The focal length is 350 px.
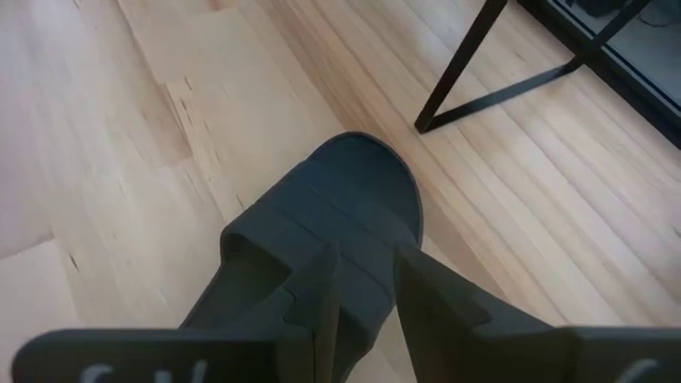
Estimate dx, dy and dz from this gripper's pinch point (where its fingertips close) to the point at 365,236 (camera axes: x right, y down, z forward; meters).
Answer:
(0.004, 0.004, 0.065)

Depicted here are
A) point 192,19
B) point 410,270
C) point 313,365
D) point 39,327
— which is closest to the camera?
point 313,365

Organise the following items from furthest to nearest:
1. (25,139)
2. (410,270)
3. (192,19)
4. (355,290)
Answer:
1. (192,19)
2. (25,139)
3. (355,290)
4. (410,270)

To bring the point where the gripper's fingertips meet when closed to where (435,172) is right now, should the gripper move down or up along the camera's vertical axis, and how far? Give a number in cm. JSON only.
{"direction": "up", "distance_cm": 3.4}

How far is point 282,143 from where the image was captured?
0.259 meters

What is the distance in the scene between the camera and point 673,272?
0.256 meters

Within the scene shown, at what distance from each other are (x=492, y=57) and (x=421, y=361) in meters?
0.338

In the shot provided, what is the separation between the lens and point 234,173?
0.242 meters

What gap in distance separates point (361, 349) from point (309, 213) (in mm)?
68

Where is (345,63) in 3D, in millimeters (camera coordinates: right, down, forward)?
(7, -116, 306)

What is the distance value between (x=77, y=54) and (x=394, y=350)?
32.2 centimetres

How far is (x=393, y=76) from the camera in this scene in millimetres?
307

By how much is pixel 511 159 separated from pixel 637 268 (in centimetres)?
12.1

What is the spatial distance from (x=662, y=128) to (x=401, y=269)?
1.252 ft

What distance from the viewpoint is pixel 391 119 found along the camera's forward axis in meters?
0.284

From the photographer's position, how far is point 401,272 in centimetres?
9.3

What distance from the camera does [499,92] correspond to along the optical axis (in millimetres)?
317

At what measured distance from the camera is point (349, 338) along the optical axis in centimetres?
15.4

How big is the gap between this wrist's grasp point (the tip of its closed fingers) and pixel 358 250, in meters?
0.059

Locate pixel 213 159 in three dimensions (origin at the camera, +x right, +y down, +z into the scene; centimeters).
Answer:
(-8.8, -2.4, 24.5)

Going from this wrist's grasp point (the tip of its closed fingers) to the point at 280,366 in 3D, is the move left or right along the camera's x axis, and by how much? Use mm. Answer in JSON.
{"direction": "left", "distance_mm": 16}

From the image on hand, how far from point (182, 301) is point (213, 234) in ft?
0.143

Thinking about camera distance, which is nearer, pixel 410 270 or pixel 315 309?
pixel 315 309

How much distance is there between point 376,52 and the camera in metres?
0.318

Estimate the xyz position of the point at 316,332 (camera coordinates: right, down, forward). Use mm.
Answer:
(-3, 24, 58)

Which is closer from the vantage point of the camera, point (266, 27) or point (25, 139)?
point (25, 139)

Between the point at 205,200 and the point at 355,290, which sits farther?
the point at 205,200
